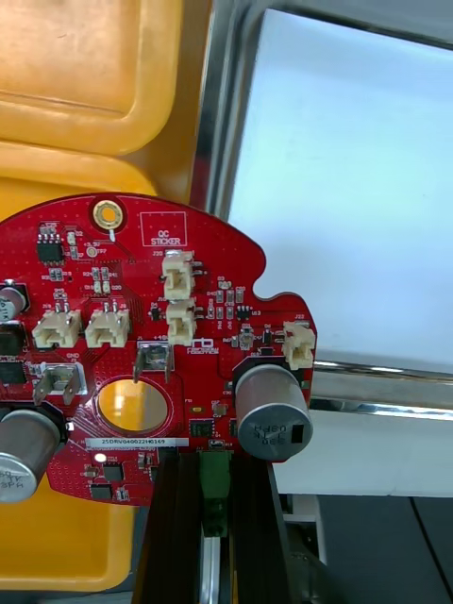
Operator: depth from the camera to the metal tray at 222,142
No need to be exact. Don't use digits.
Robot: twenty-one centimetres
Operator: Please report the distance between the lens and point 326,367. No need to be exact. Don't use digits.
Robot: twenty-eight centimetres
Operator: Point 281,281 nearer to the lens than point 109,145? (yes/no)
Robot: no
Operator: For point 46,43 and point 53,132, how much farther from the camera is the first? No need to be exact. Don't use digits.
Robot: four centimetres
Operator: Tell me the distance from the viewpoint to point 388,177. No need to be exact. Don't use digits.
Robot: twenty-three centimetres
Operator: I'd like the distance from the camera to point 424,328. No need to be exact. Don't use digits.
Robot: twenty-eight centimetres
